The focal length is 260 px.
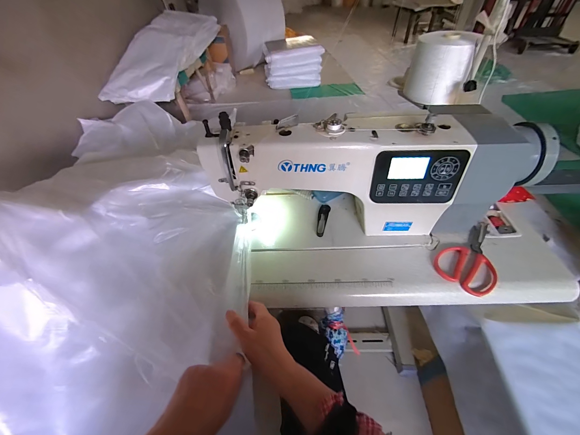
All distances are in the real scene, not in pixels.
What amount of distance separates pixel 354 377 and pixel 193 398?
33.46 inches

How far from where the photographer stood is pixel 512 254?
1.702 ft

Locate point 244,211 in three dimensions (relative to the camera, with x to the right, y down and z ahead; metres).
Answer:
(-0.104, -0.015, 0.590)

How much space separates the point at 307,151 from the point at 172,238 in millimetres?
304

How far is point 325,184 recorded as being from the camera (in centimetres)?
47.4

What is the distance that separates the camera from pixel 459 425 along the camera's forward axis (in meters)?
0.746

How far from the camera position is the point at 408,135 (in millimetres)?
425

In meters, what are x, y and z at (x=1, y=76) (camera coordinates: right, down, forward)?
(-1.326, -0.651, 1.192)

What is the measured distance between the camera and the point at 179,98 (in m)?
1.994

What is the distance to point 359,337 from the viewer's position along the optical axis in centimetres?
114.1

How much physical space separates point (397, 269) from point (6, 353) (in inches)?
28.93

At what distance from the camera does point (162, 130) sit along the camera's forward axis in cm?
181.4

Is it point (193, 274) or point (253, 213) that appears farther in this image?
point (253, 213)

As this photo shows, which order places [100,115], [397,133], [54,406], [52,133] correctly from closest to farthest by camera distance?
[397,133] < [54,406] < [52,133] < [100,115]

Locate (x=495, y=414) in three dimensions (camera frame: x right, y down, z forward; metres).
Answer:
(0.477, 0.456, 0.601)

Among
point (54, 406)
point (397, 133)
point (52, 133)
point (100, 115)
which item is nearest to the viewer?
point (397, 133)

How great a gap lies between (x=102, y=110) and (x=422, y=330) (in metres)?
2.415

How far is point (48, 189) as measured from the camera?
26.44 inches

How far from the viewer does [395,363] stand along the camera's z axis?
3.382 ft

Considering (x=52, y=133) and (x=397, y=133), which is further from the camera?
(x=52, y=133)

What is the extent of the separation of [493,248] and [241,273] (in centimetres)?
52.1

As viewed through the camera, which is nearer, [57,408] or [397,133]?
[397,133]

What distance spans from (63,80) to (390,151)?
2004 mm
